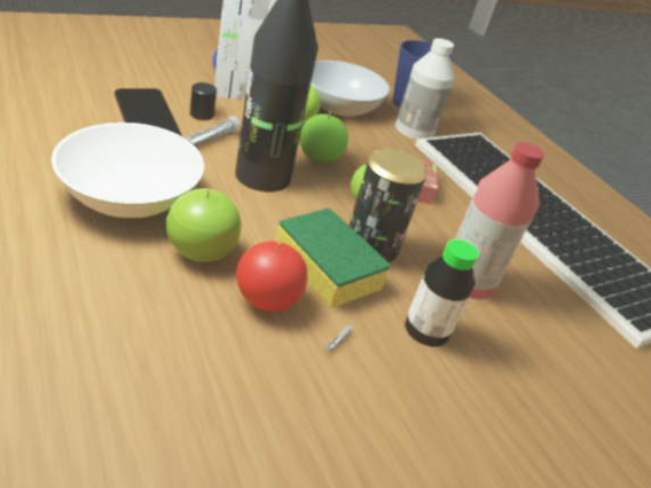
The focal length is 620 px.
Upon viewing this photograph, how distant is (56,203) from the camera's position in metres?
0.70

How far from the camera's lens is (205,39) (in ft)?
3.77

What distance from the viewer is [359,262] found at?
2.197 feet

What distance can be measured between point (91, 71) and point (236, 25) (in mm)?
248

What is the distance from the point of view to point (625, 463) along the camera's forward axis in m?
0.58

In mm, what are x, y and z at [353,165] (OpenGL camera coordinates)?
(40, 113, -900)

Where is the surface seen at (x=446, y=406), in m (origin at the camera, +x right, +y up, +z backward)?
(0.112, -0.151, -0.590)

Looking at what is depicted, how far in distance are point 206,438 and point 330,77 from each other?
0.72m

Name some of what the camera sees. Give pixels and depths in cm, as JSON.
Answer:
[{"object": "bowl", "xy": [127, 168], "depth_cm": 76.4}, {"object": "cylinder", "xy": [203, 101], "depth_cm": 89.0}, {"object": "sponge", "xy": [334, 256], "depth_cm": 67.0}, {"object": "can", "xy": [387, 199], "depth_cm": 67.2}]

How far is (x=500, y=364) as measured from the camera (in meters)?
0.65

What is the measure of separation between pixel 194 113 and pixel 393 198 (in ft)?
1.25

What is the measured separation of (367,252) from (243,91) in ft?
1.39

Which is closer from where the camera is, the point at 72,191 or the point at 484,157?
the point at 72,191

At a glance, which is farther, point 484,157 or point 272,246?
point 484,157

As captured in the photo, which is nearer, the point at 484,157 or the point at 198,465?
the point at 198,465

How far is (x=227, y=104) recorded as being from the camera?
0.97 metres

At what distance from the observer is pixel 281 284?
1.954 ft

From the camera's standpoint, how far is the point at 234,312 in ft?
2.05
